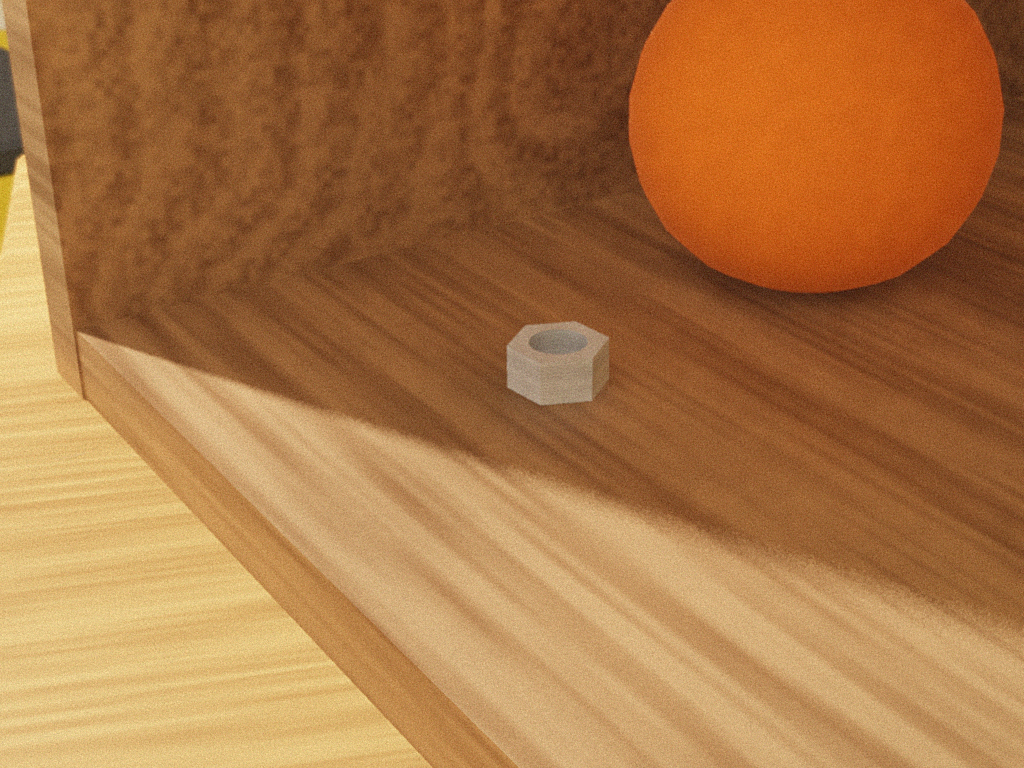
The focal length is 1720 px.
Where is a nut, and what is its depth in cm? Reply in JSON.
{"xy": [558, 363], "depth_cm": 29.9}
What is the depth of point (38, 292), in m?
0.391
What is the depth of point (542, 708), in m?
0.225
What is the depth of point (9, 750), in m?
0.243
